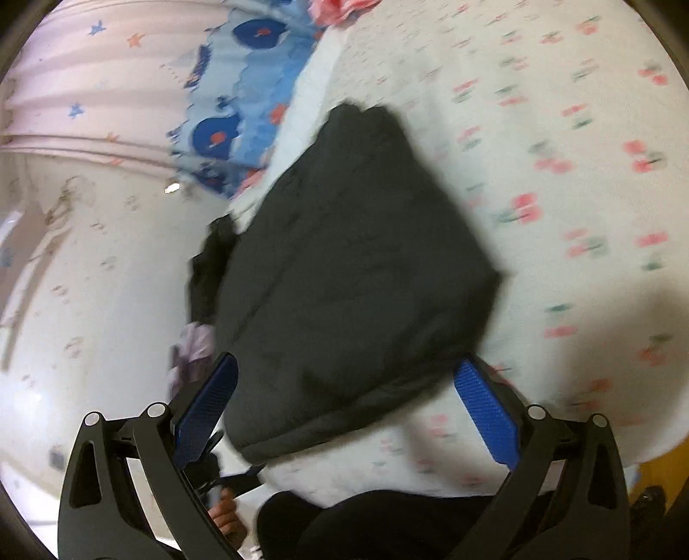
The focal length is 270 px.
camera proximity pixel [504, 139] vs the dark garment at [211, 262]: Pixel [504, 139]
lens-to-pixel [348, 494] distance: 0.200 m
pixel [260, 178]–the dark garment at [211, 262] distance: 0.474 m
pixel [168, 141] range from camera: 0.905 m
pixel [189, 210] depth: 1.374 m
